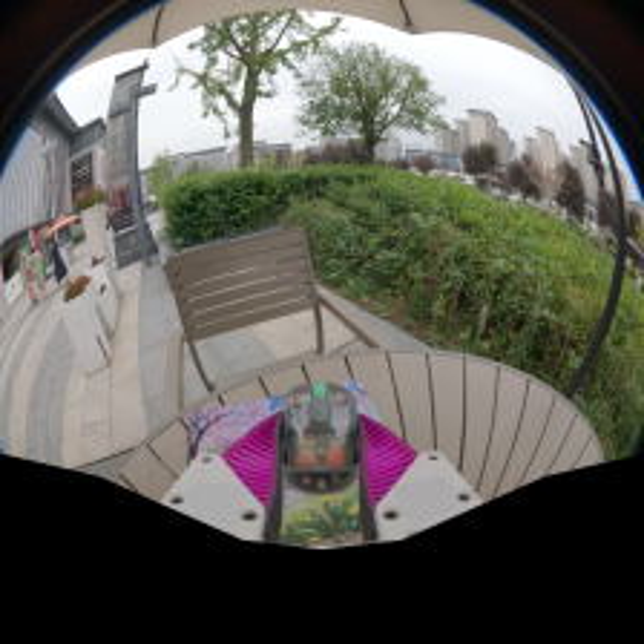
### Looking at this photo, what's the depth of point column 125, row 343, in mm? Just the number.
1771

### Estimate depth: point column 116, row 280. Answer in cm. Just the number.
258.0

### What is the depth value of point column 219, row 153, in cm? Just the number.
392.7

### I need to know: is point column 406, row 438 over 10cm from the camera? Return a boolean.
true

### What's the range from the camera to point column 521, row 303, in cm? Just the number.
112.2

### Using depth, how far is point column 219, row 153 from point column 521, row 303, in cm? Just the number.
539.5

